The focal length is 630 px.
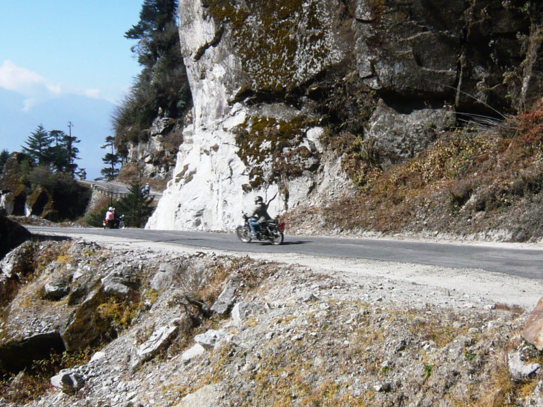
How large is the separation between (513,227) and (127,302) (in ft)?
36.8

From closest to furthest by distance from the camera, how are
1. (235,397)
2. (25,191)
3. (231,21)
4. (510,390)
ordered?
1. (510,390)
2. (235,397)
3. (231,21)
4. (25,191)

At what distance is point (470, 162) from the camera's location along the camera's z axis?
73.2 feet

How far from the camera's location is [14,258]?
653 inches

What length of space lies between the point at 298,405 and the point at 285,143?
73.4 ft

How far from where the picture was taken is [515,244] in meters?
16.8

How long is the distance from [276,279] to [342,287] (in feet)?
5.11

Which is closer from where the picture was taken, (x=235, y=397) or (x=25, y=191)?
(x=235, y=397)

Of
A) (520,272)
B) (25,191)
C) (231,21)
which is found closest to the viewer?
(520,272)

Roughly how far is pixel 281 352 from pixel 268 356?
163mm

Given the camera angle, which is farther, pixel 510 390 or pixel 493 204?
pixel 493 204

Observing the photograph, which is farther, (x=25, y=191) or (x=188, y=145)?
(x=25, y=191)

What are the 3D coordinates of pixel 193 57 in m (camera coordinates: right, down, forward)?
(-3.85, -7.42, 33.66)

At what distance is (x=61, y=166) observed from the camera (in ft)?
245

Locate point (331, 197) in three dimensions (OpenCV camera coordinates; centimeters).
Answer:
(254, -26, 2621)

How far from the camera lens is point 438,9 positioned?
1019 inches

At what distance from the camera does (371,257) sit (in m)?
14.7

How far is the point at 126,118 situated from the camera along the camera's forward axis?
62.9m

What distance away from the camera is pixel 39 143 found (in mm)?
74420

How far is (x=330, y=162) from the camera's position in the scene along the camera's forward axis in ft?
89.3

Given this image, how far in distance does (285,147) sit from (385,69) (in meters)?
5.57

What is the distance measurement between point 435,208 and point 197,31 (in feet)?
56.8

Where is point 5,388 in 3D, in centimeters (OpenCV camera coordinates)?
(-471, 333, 1193)
